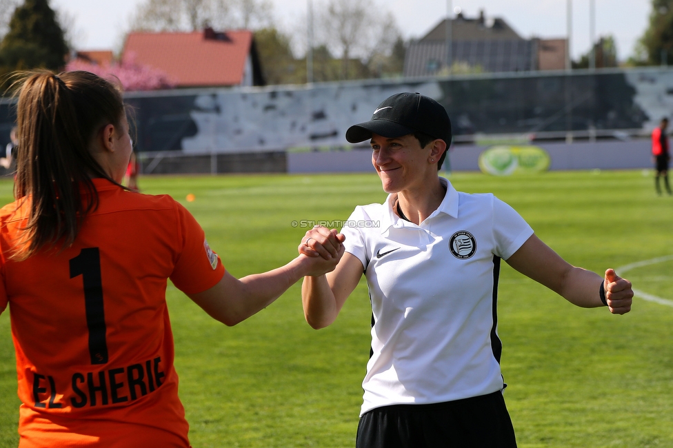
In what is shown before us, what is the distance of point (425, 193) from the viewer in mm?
2936

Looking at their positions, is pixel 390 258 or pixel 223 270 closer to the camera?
pixel 223 270

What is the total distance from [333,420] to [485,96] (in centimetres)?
3147

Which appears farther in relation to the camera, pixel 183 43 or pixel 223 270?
pixel 183 43

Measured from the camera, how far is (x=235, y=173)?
38625 mm

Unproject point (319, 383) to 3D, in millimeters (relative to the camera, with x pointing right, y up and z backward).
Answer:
(-130, -1227, -5848)

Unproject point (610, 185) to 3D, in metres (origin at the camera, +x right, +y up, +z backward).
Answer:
(8.59, 1.20, -23.84)

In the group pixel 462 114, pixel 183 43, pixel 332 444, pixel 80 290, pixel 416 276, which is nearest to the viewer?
pixel 80 290

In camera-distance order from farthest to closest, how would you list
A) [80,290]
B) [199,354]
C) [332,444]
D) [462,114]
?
[462,114], [199,354], [332,444], [80,290]

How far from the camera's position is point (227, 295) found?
2.37m

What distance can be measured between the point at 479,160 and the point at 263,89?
39.0ft

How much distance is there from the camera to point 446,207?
282cm

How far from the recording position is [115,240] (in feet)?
6.90

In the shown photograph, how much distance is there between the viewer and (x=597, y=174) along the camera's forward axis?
29641mm

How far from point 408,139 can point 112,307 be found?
4.17ft

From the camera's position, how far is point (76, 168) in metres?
2.13

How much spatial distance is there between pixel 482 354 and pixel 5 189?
90.1 ft

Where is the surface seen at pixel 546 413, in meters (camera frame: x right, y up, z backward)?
(1.41, -1.27, -5.11)

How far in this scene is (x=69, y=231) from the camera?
2064mm

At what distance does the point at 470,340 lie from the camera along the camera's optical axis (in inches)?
108

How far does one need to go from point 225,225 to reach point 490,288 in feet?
44.5

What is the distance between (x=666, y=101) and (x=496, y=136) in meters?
7.58

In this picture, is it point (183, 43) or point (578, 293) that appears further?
point (183, 43)
